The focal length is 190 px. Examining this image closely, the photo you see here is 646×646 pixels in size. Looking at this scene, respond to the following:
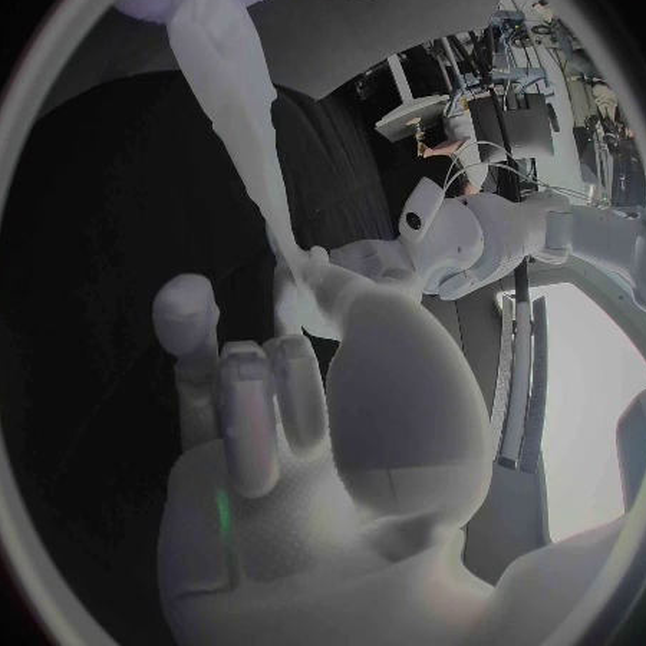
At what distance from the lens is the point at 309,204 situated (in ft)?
3.257

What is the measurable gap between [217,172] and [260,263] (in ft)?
1.021

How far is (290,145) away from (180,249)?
0.791 metres

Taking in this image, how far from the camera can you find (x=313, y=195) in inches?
40.72

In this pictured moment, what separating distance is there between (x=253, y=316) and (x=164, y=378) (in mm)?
345

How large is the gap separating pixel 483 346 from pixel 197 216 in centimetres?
211.1

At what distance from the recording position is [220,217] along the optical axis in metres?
0.548

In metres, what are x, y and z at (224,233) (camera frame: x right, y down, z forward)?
(-0.324, -0.237, 0.565)

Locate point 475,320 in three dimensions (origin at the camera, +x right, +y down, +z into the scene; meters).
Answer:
(1.558, -0.019, 1.607)

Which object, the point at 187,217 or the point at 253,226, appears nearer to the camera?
the point at 187,217

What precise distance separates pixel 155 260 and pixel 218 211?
246 millimetres

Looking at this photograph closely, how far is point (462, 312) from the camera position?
177.5 cm

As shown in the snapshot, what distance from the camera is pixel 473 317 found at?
164.7cm

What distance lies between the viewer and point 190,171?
44.6 cm

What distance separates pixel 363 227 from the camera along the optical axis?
5.250ft

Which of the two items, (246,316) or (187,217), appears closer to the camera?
(187,217)

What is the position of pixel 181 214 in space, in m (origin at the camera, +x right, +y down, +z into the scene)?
(-0.408, -0.250, 0.438)

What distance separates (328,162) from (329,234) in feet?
1.578

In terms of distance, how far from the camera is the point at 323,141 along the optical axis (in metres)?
1.185

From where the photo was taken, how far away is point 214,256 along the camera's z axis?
54.0 centimetres
